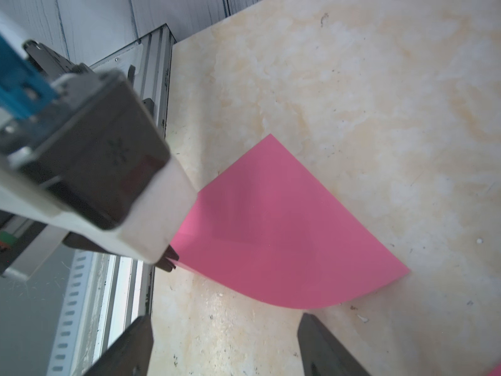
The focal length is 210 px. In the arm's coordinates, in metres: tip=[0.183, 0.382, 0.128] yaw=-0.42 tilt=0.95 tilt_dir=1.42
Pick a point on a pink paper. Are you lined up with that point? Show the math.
Pink paper: at (267, 235)
Going straight down, the gripper lands at: (271, 312)
Error right in the image ~ 0.002 m
Error up in the image ~ 0.067 m
Image right, in the arm's axes = (cos(yaw), sin(yaw)) = (cos(-0.42), sin(-0.42)) = (0.913, -0.408)
Image up, in the arm's axes = (-sin(yaw), cos(yaw)) = (0.408, 0.913)
Move = error right * image right + error up * image up = 0.002 * (0.913, -0.408) + 0.067 * (0.408, 0.913) = (0.029, 0.060) m
New position = tip + move = (0.183, 0.382) + (0.029, 0.060) = (0.212, 0.442) m
Length of the move = sqrt(0.029**2 + 0.060**2) = 0.067 m
Lined up (within 0.02 m)? 0.067 >= 0.02, so no
